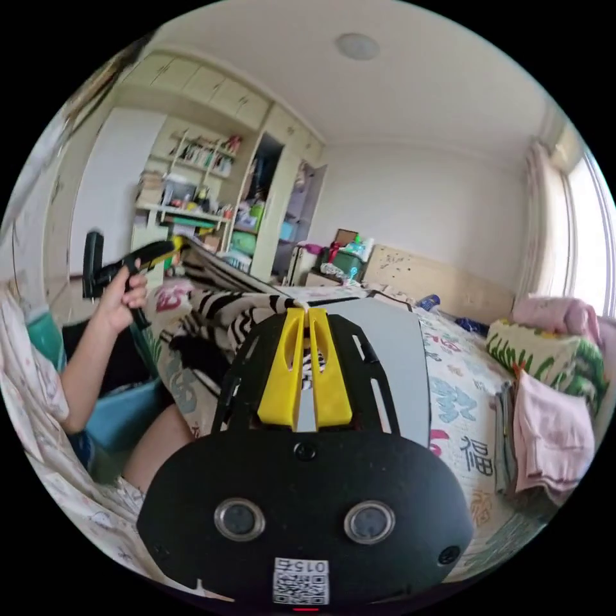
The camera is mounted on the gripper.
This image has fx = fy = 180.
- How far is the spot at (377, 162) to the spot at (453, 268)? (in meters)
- 2.81 meters
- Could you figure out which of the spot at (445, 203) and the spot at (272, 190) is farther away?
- The spot at (272, 190)
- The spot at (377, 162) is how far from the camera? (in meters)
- 3.05 meters
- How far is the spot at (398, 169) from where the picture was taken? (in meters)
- 2.84 meters
